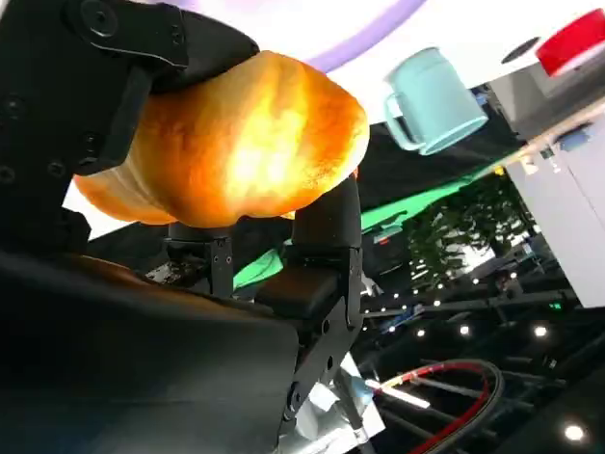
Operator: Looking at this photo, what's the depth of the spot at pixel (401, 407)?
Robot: I'd say 17 feet.
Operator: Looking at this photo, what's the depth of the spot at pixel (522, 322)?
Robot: I'd say 15 feet.
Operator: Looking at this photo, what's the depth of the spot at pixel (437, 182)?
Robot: I'd say 3 feet.
